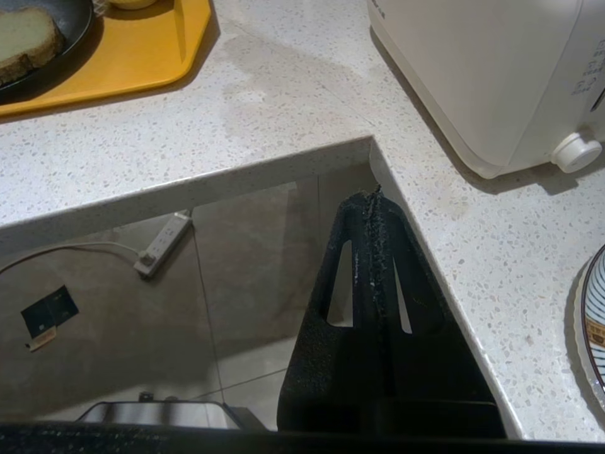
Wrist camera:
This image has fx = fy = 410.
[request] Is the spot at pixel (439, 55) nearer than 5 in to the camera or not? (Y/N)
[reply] N
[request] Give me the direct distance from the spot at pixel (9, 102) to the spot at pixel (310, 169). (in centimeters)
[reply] Around 26.9 cm.
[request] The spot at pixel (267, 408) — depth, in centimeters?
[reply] Approximately 103.0 cm.
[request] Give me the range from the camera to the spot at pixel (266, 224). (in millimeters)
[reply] About 1326 mm.
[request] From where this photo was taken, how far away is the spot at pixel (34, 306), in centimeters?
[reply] Roughly 121.9 cm from the viewpoint.
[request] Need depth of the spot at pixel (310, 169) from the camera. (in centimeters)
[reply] Its depth is about 36.1 cm.
